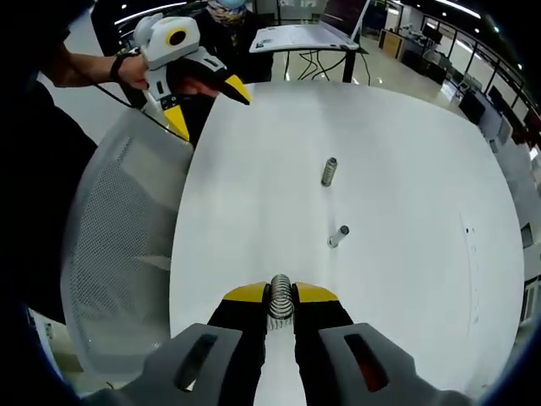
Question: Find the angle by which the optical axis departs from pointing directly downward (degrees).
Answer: 26

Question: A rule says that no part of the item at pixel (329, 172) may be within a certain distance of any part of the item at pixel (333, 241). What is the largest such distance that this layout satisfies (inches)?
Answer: 3

